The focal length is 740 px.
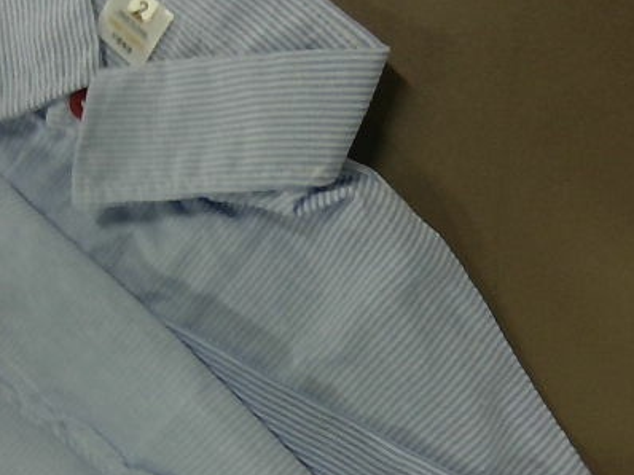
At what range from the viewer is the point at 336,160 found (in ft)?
0.806

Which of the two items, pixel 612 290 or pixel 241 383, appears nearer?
pixel 612 290

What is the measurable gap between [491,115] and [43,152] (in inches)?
6.36

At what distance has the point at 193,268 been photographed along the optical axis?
266 millimetres

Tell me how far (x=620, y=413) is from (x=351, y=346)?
0.087 m

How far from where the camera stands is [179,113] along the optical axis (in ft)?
0.850

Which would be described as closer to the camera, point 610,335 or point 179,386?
point 610,335

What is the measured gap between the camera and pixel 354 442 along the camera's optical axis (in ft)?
0.837

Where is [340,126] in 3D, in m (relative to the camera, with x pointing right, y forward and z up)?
(0.007, 0.244, 0.036)

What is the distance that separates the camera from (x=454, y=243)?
9.77 inches

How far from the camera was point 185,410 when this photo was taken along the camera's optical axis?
0.269m

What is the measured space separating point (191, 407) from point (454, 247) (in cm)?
11.1

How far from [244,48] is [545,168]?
107 millimetres

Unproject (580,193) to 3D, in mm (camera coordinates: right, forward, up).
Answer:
(82, 240, 13)

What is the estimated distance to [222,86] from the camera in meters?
0.256

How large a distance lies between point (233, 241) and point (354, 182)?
0.048m

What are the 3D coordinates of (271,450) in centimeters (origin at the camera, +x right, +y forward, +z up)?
(-1.6, 26.0, -7.6)

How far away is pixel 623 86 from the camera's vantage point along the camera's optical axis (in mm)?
235

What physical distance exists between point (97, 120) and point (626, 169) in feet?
0.584

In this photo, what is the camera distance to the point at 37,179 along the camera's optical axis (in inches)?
10.91

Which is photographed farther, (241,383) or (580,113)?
(241,383)
